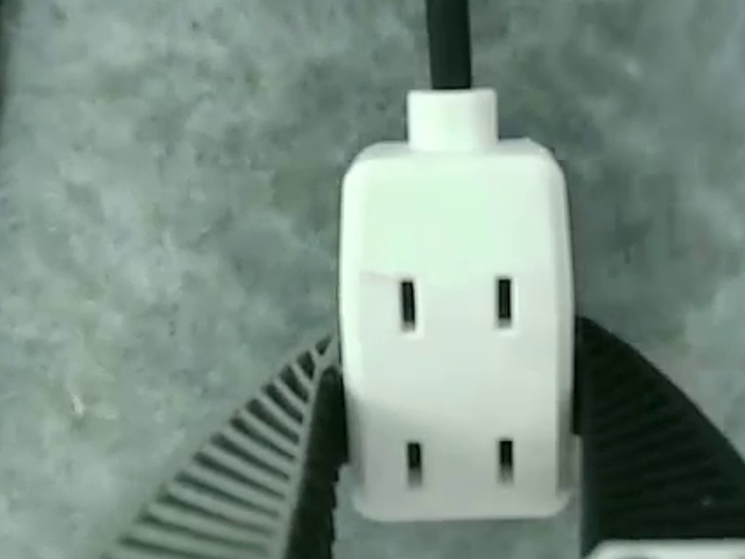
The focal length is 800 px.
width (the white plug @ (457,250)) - 1.1 inches
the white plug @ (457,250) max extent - 2.0 inches
